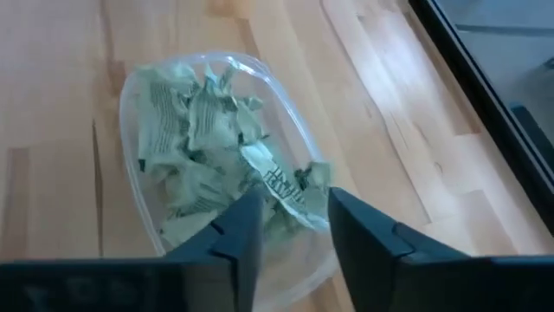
How far is the packet at pixel (286, 184) from my fingertips, in centimeters?
About 3.9 cm.
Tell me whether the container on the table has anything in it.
Yes, the container has things in it.
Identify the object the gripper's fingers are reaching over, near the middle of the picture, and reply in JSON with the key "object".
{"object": "clear plastic container"}
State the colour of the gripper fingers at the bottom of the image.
The gripper fingers are black.
